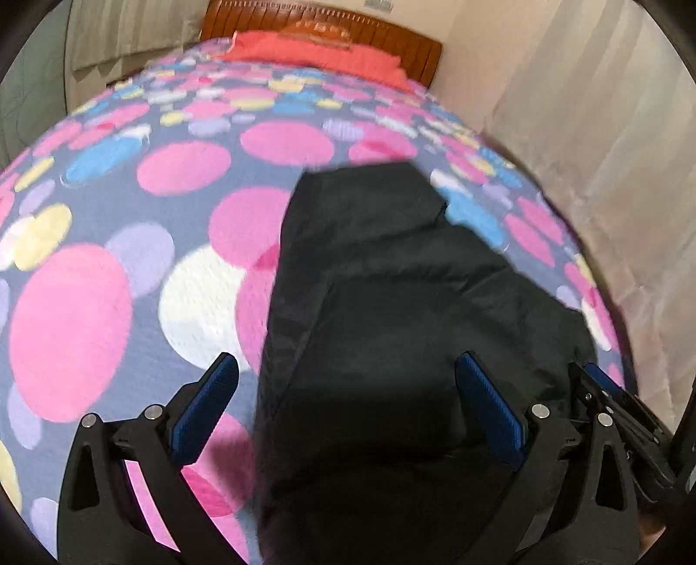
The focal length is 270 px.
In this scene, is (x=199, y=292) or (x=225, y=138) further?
(x=225, y=138)

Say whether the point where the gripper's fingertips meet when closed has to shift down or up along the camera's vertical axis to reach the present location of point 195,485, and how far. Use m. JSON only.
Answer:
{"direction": "down", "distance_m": 0.095}

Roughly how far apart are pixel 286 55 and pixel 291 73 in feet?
0.845

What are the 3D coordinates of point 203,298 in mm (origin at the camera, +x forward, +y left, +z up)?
(194, 117, -13)

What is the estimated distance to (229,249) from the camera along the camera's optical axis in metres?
0.229

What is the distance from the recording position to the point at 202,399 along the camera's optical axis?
7.4 centimetres

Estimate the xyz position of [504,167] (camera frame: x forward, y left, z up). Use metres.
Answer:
(0.644, -0.460, 0.337)

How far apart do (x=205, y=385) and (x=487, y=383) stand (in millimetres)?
100

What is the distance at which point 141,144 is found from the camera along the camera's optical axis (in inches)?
11.17

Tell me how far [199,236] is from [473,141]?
88.5cm

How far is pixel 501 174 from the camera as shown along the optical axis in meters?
0.601

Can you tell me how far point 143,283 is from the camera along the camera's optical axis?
180 millimetres

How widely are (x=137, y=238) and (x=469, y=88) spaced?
1.371 metres

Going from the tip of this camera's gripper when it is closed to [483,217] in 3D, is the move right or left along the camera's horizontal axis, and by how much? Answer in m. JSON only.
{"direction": "right", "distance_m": 0.224}

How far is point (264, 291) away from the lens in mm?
217

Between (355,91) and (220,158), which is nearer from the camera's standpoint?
(220,158)

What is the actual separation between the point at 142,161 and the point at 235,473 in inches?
15.07

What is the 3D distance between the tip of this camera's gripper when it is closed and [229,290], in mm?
127

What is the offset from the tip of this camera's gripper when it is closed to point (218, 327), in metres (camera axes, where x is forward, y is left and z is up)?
(0.055, 0.099, 0.000)

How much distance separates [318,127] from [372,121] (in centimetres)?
16.5

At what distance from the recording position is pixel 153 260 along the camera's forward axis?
195mm

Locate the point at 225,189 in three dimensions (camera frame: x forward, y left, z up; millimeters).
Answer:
(271, 141, 106)

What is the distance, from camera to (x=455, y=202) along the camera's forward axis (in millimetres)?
396

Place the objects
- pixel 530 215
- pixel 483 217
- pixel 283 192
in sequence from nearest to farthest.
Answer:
pixel 283 192
pixel 483 217
pixel 530 215

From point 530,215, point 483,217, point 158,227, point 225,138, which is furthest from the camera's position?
point 530,215

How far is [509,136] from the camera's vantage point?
0.674m
